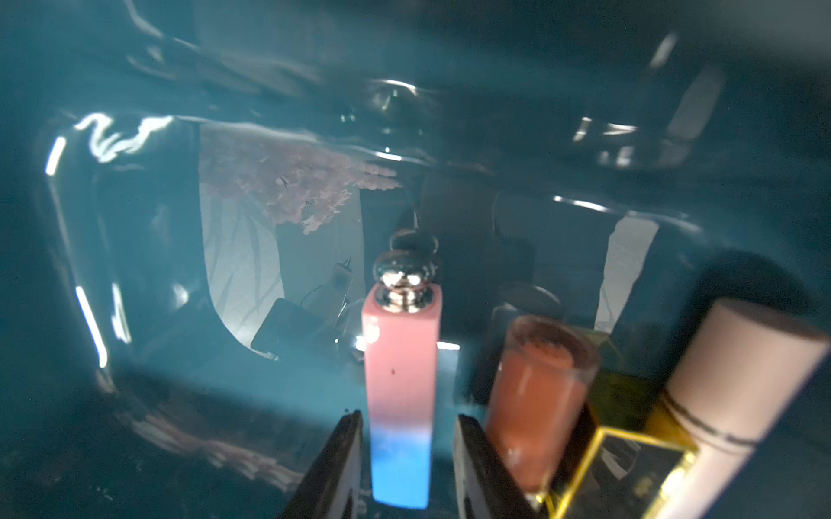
Could you tell me how far to the left or right the pale tube at [737, 382] is from the fingers? Answer in a sentence.
Answer: I'd say 75 mm right.
Tell me the up/down offset of the pale tube at [737, 382] relative to the end effector's line of sight in the wrist image. Answer in a sentence.
Answer: Offset is 35 mm up.
Report fingertip-to-red-brown tube at [539, 395] range. Answer in a sentence.
Answer: The red-brown tube at [539, 395] is 44 mm away.
Based on the wrist camera, what up or down move of the end effector aligns it with the pink-and-blue lipstick at [401, 386]? Tell me briefly.
Answer: Looks like 24 mm up.
The gripper needs to line up with the gold-edged case at [629, 457]; what side-to-side move does that take? Tell me briefly.
Answer: Around 56 mm right.
Give me the side offset to the pink-and-blue lipstick at [401, 386], measured from the fingertips. Reply in plain English.
Answer: 2 mm left to line up with the pink-and-blue lipstick at [401, 386].
